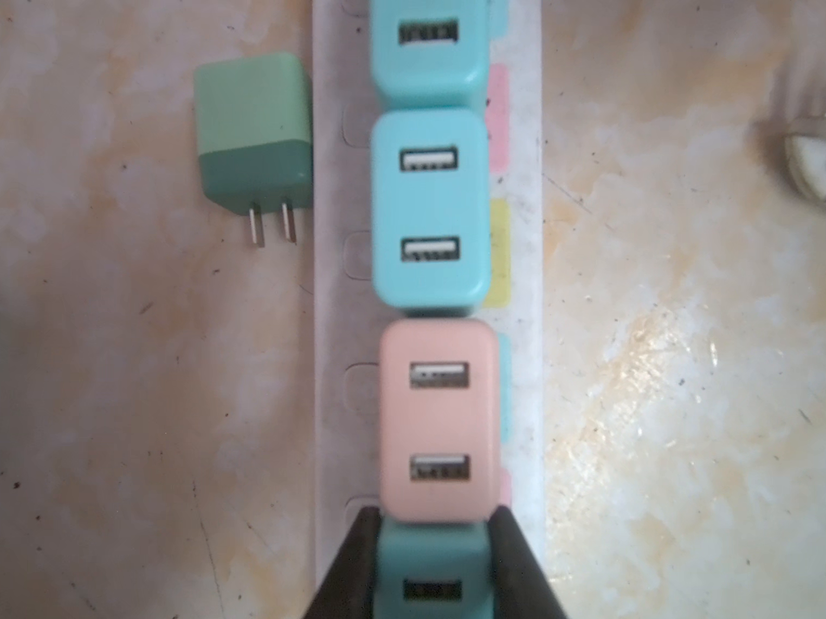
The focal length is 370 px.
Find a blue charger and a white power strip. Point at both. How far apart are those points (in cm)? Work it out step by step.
Blue charger: at (431, 204), depth ≈ 7.7 cm
White power strip: at (352, 317), depth ≈ 12.3 cm
Offset across the image ≈ 3.5 cm
Depth offset = 12.3 − 7.7 = 4.6 cm
Total distance = √(offset across the image² + depth offset²) = √(3.5² + 4.6²) = 5.8 cm
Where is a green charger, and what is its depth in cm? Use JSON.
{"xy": [250, 93], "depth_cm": 12.9}
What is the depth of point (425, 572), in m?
0.075
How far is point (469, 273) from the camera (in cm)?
7.6
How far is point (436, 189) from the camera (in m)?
0.077
